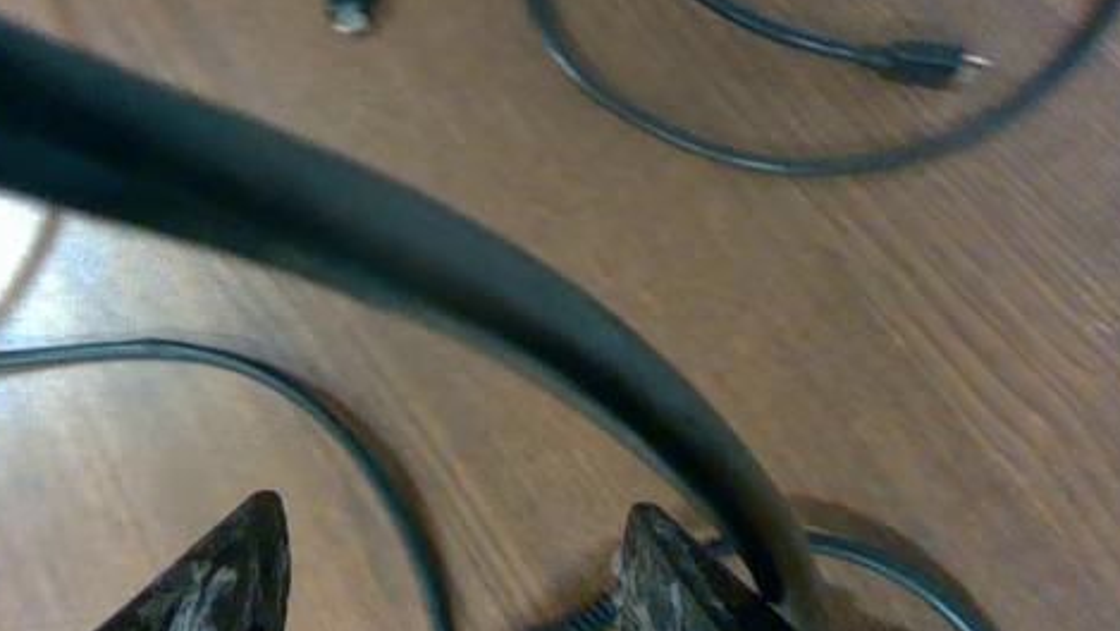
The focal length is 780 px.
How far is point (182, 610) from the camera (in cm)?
6.6
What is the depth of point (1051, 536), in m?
0.208
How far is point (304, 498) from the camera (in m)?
0.246
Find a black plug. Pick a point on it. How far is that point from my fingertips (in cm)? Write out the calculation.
Where the fingertips would meet: at (457, 549), depth ≈ 9.5 cm
Black plug: at (913, 63), depth ≈ 23.6 cm
Ahead = object depth - fingertip depth = 23.6 - 9.5 = 14.1 cm
Right of the fingertips ≈ 13.9 cm
Down from the fingertips ≈ -9.6 cm
Straight-line distance = √(ahead² + right² + down²) = √(14.1² + 13.9² + (-9.6)²) = 22.0 cm
